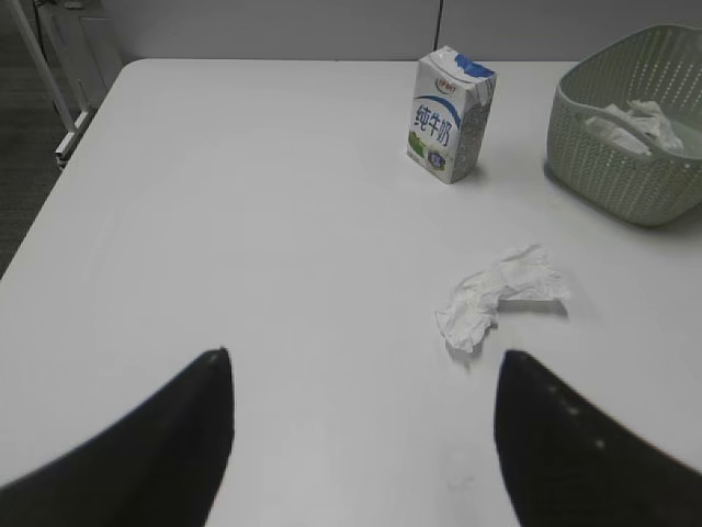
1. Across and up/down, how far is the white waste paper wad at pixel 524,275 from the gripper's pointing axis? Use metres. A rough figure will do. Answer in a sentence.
The in-plane displacement from the gripper axis to the white waste paper wad at pixel 524,275 amounts to 0.13 m to the right and 0.10 m down.
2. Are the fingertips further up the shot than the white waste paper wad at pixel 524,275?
No.
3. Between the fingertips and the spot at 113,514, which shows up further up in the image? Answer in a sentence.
The fingertips are further up in the image.
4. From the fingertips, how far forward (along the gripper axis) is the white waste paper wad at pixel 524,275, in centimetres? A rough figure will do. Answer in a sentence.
In the gripper's forward direction, the gap from the tips to the white waste paper wad at pixel 524,275 measures 30 cm.
